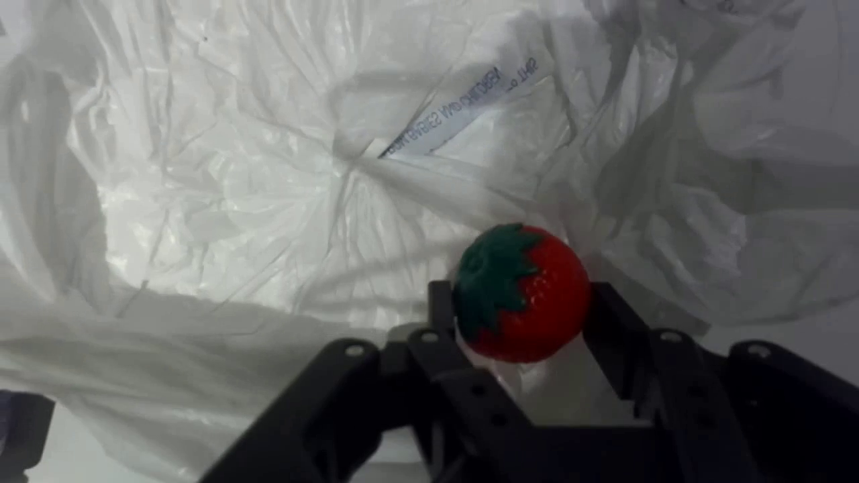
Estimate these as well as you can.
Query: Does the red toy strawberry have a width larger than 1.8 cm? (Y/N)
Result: Y
